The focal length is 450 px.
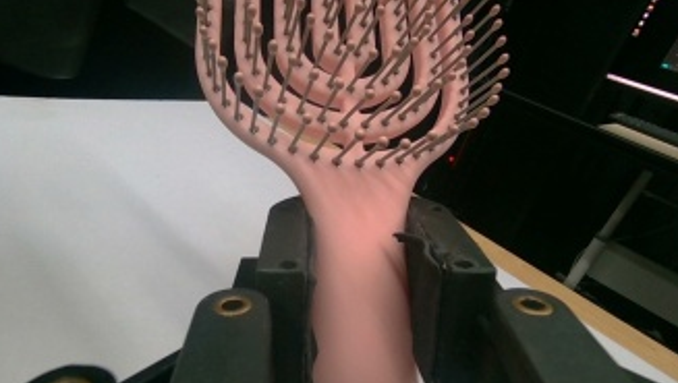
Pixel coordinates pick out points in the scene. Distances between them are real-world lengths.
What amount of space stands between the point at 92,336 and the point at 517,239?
5.618ft

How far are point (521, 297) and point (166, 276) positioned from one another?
0.247m

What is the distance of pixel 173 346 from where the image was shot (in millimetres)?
228

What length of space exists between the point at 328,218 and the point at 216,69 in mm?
37

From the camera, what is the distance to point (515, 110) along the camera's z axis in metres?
1.134

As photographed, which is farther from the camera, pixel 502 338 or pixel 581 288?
pixel 581 288

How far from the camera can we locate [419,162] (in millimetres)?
88

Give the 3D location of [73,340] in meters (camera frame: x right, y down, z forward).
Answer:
(-0.130, 0.073, 0.211)

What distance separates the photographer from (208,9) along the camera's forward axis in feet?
0.303

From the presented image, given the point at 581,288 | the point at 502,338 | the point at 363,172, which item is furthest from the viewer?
the point at 581,288

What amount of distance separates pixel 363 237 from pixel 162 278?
0.224 meters

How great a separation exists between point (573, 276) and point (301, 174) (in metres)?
1.720

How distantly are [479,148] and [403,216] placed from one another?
192.1 cm

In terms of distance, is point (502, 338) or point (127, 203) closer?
point (502, 338)

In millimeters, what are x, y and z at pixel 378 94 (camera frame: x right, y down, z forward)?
(7, -18, 86)

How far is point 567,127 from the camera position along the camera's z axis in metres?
1.062

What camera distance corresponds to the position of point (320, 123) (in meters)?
0.082

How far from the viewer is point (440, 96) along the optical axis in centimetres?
9.2

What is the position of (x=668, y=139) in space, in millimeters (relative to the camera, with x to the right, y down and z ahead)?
(879, -138, 1246)

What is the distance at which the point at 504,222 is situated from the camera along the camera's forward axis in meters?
1.772

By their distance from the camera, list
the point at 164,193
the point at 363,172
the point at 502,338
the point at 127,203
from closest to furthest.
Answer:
the point at 502,338
the point at 363,172
the point at 127,203
the point at 164,193

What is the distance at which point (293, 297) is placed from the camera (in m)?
0.067
